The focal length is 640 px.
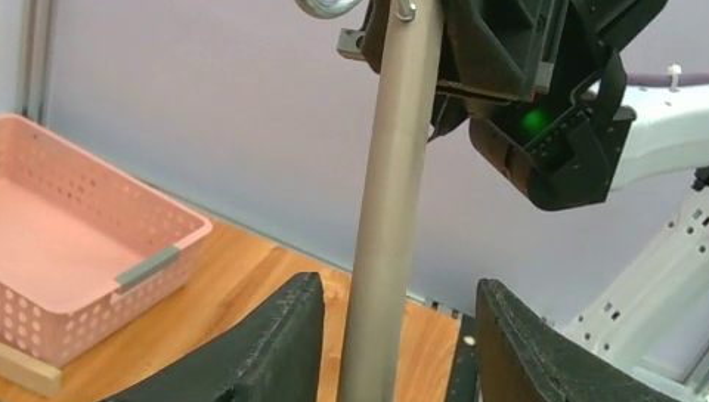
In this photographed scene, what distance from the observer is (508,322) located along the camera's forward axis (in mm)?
108

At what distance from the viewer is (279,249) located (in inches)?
33.11

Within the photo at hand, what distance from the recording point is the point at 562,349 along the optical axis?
96mm

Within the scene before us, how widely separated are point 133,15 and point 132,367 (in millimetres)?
496

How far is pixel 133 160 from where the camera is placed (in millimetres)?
966

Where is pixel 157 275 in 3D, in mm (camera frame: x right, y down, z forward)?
(-190, 73, 633)

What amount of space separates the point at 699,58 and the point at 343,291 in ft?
1.639

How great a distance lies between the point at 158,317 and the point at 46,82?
0.475 meters

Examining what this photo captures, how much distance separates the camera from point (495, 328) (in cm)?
11.1

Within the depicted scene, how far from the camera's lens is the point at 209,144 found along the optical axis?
3.022 ft

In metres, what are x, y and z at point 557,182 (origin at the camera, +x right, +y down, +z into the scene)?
(0.109, -0.010, 0.334)

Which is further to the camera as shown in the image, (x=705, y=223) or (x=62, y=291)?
(x=62, y=291)

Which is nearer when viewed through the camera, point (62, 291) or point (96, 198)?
point (62, 291)

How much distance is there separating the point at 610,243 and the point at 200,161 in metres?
0.581

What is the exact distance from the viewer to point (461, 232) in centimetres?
86.4

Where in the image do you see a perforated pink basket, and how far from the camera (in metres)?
[14,246], 0.691 metres

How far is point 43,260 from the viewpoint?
68.5 cm

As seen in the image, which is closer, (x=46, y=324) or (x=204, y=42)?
(x=46, y=324)
